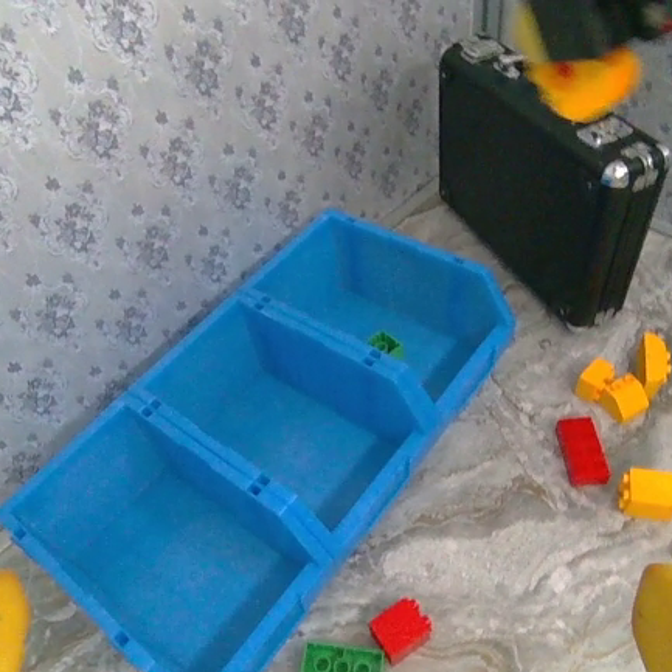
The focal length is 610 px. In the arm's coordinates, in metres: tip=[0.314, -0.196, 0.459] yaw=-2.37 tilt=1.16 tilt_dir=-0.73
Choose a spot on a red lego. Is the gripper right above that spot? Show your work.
Red lego: pixel (401, 627)
Spot straight below the gripper: below the picture
Offset right in the picture ≈ -0.007 m
Offset up in the picture ≈ 0.125 m
Picture right, in the arm's axes = (cos(yaw), sin(yaw)) = (cos(-2.37), sin(-2.37)) = (-0.717, -0.697)
Picture up, in the arm's axes = (-sin(yaw), cos(yaw)) = (0.697, -0.717)
Move = offset right × picture right + offset up × picture up = -0.007 × (-0.717, -0.697) + 0.125 × (0.697, -0.717) = (0.092, -0.085) m
Target = tip + move = (0.314, -0.196) + (0.092, -0.085) = (0.406, -0.281) m
Length of the move = √(0.092² + (-0.085)²) = 0.125 m
Lined up (within 0.02 m)? 0.125 ≥ 0.02, so no
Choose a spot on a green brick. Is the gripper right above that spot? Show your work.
Green brick: pixel (339, 668)
Spot straight below the gripper: below the picture
Offset right in the picture ≈ -0.059 m
Offset up in the picture ≈ 0.101 m
Picture right, in the arm's axes = (cos(yaw), sin(yaw)) = (cos(-2.37), sin(-2.37)) = (-0.717, -0.697)
Picture up, in the arm's axes = (-sin(yaw), cos(yaw)) = (0.697, -0.717)
Move = offset right × picture right + offset up × picture up = -0.059 × (-0.717, -0.697) + 0.101 × (0.697, -0.717) = (0.113, -0.031) m
Target = tip + move = (0.314, -0.196) + (0.113, -0.031) = (0.427, -0.227) m
Length of the move = √(0.113² + (-0.031)²) = 0.117 m
Lined up (within 0.02 m)? 0.117 ≥ 0.02, so no
